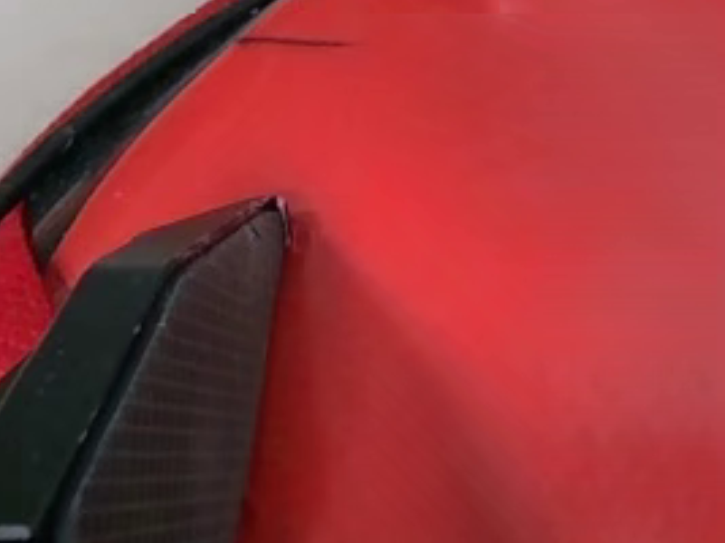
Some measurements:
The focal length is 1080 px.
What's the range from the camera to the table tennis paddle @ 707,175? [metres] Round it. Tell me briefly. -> Maybe 0.10 meters.
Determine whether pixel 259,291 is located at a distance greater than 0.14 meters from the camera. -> No
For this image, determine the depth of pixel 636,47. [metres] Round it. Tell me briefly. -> About 0.11 meters from the camera.
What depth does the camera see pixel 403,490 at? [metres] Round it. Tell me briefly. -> Roughly 0.10 meters.
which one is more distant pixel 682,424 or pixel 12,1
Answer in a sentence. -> The farther one is pixel 12,1.
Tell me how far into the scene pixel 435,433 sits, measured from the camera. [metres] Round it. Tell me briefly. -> 0.10 meters.
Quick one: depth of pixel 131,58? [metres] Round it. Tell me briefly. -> About 0.14 meters.
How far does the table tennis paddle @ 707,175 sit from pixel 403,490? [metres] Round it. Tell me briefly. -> Around 0.04 meters, point to point.
